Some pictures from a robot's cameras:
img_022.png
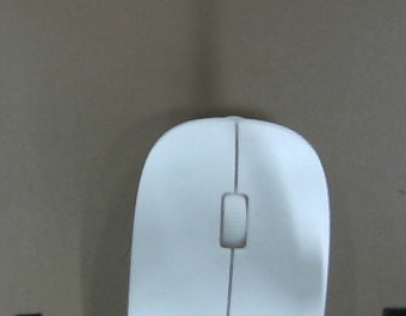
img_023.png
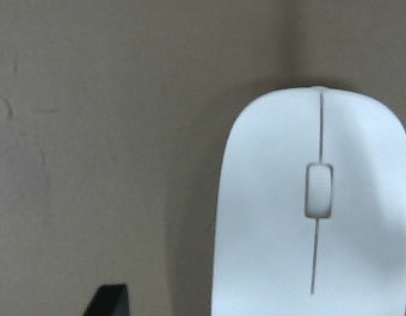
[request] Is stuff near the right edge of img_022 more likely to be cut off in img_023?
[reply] Yes.
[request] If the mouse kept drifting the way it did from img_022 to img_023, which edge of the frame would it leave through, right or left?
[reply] Right.
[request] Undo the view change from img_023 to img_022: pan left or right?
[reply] Left.
